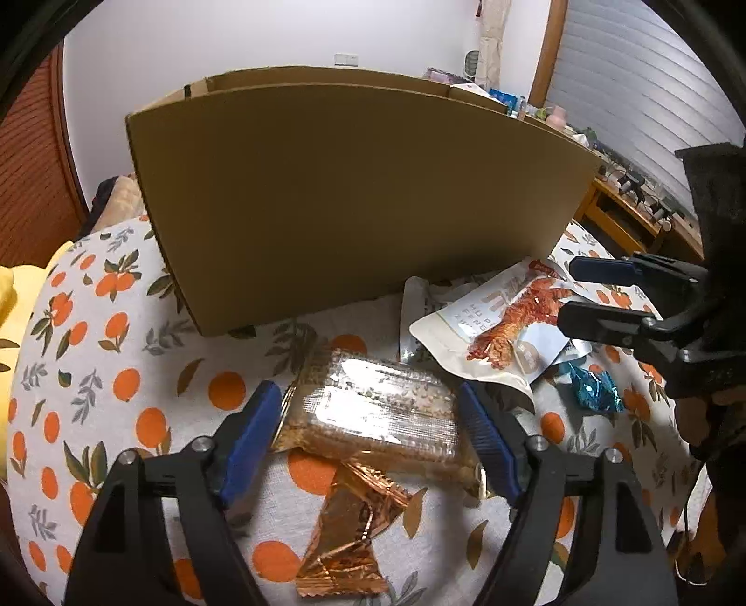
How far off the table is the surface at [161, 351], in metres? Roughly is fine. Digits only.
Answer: 0.00
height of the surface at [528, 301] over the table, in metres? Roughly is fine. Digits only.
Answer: 0.03
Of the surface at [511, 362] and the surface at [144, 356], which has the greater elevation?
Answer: surface at [511, 362]
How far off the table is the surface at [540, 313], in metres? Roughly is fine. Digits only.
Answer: 0.03
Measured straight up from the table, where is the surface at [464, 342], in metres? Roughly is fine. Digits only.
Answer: 0.03
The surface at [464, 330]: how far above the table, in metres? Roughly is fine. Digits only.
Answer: 0.03
